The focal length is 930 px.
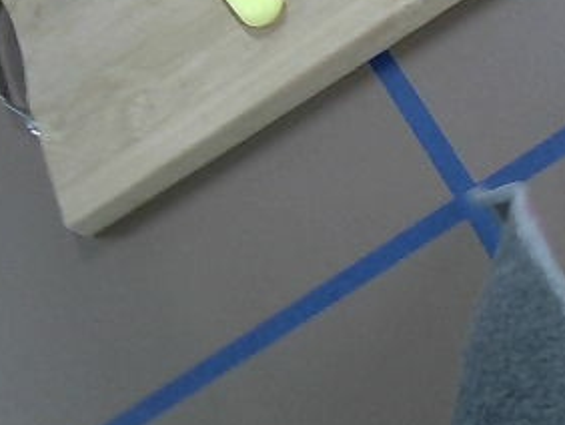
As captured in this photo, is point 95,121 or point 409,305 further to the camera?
point 95,121

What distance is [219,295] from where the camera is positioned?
399mm

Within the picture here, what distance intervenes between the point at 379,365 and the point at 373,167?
0.083m

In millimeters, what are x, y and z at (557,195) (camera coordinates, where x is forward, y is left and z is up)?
(344, -104, 6)

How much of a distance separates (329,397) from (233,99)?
13.6 centimetres

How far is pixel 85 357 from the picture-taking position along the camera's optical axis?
42.1 centimetres

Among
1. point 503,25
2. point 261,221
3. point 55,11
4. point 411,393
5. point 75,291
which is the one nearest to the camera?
point 411,393

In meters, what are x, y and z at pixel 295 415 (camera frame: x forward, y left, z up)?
(0.366, -0.005, -0.080)

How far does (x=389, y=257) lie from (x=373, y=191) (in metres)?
0.030

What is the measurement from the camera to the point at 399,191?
0.375m

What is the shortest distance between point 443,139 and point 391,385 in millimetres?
101

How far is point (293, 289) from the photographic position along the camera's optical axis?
0.384 metres

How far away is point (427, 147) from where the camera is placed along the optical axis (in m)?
0.375

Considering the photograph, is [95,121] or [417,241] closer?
[417,241]

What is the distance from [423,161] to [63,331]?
18.3 cm

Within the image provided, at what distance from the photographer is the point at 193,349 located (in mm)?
398

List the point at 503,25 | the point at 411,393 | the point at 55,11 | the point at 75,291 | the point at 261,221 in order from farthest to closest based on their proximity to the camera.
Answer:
the point at 55,11, the point at 75,291, the point at 261,221, the point at 503,25, the point at 411,393

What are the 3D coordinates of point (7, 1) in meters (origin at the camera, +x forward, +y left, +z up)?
(0.495, 0.143, 0.111)

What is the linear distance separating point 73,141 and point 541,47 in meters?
0.219

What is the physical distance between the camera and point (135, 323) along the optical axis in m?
0.415

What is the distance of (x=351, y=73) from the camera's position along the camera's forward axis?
15.89 inches

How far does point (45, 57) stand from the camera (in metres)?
0.469
